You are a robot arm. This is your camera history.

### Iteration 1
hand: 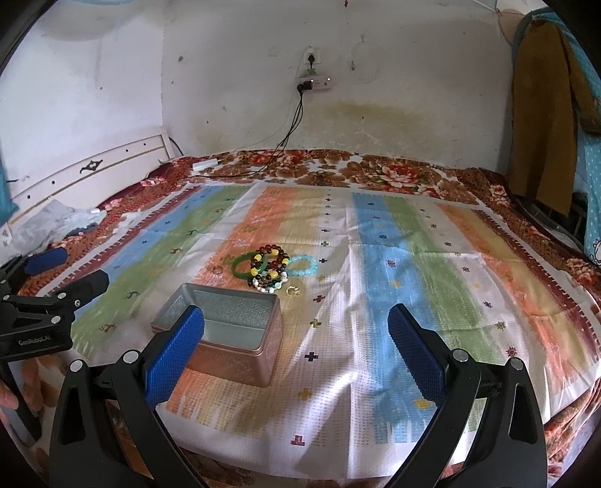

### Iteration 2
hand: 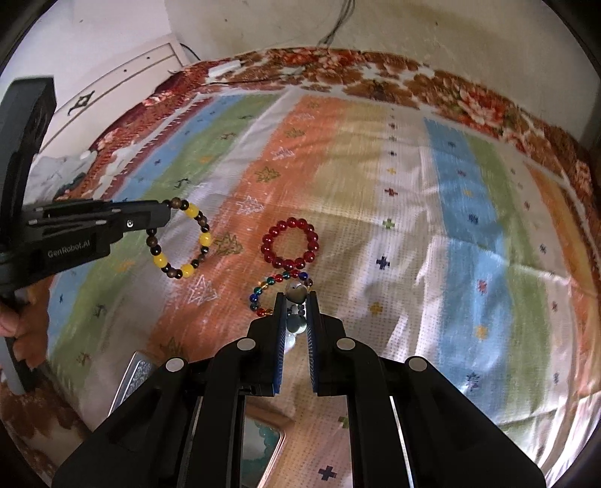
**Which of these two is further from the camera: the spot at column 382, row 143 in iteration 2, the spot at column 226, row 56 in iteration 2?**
the spot at column 226, row 56 in iteration 2

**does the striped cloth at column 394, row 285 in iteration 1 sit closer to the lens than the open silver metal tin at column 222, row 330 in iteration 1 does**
no


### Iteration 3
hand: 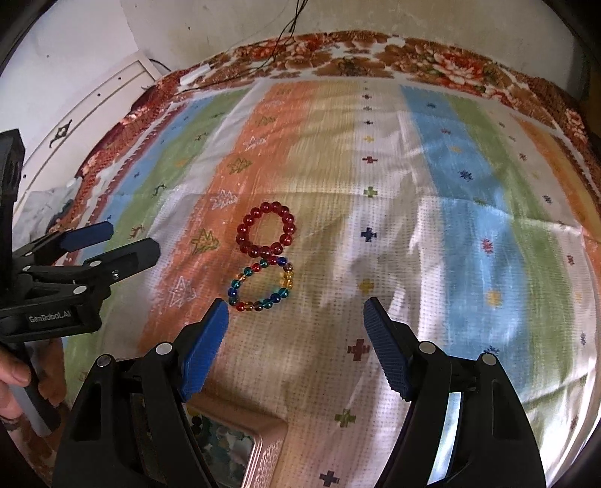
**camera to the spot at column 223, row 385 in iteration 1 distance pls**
22.2 centimeters

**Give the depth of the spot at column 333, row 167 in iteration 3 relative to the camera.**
28.7 centimeters

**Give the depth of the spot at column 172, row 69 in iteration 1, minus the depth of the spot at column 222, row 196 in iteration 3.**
66.8 centimeters

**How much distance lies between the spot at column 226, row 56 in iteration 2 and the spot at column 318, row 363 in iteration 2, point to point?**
121.5 centimeters

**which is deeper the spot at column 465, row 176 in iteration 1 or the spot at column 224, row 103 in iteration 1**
the spot at column 224, row 103 in iteration 1

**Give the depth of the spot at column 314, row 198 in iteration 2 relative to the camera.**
31.3 centimeters

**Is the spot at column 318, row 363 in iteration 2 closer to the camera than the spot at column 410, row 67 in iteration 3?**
yes

